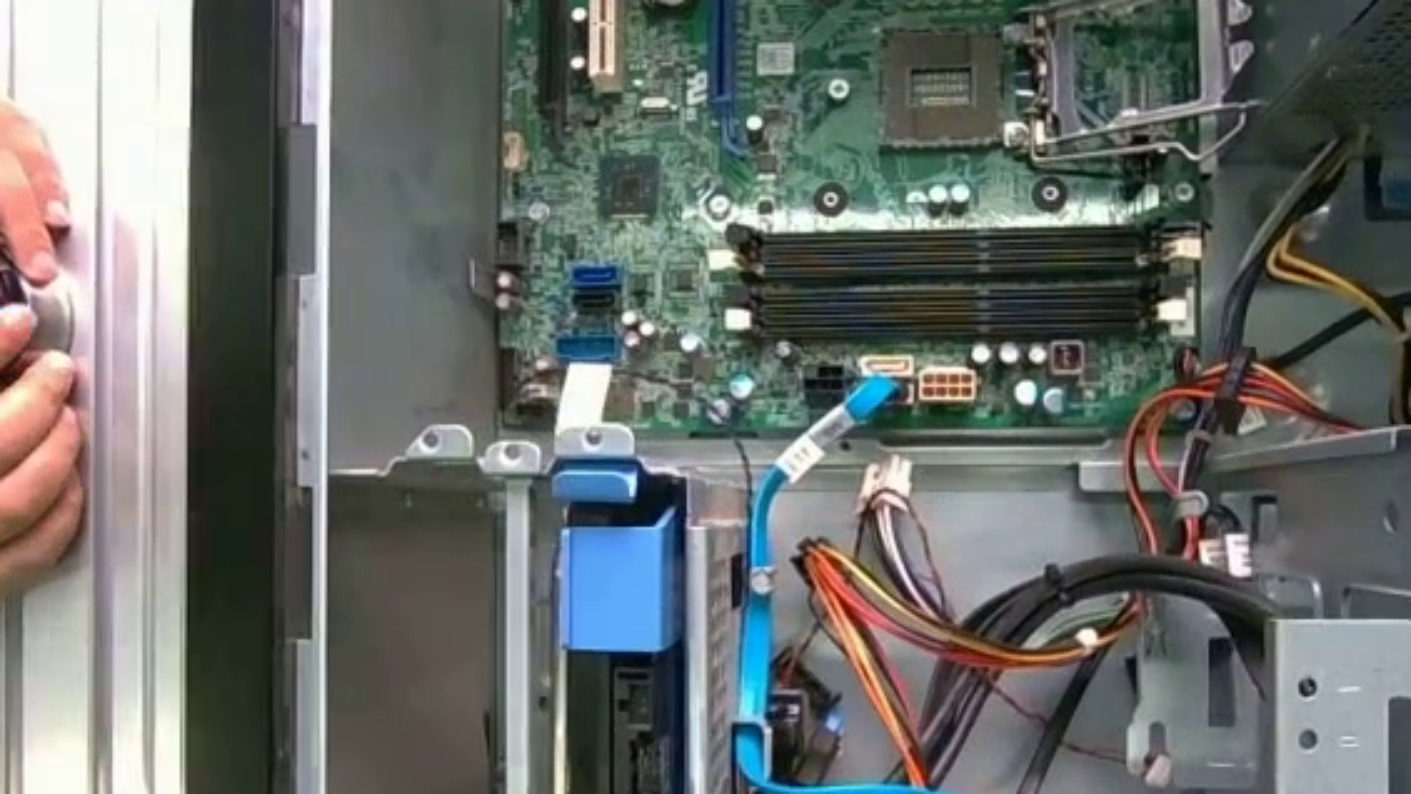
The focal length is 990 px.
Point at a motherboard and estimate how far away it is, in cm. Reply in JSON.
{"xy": [832, 136], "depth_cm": 34.4}
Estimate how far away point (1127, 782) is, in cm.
34.4
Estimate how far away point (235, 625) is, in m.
0.199
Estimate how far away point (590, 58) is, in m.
0.338
